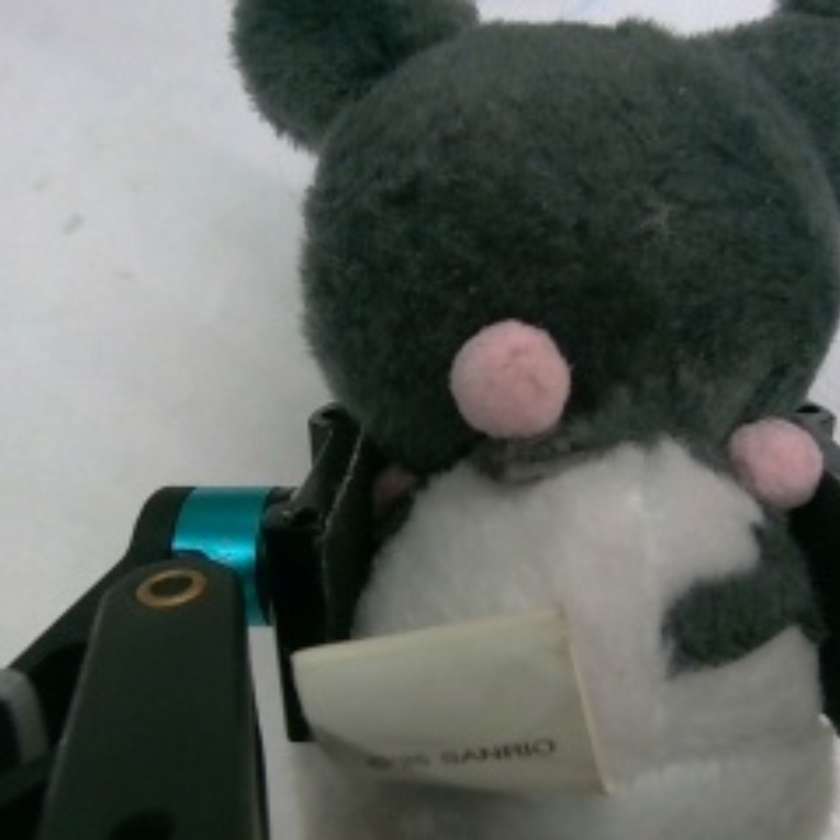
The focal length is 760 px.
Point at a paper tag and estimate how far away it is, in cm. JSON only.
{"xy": [442, 705], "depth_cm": 6.2}
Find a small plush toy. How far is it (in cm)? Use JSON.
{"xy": [589, 183], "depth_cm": 6.9}
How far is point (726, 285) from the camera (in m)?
0.072
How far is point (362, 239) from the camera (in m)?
0.073
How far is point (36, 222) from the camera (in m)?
0.164
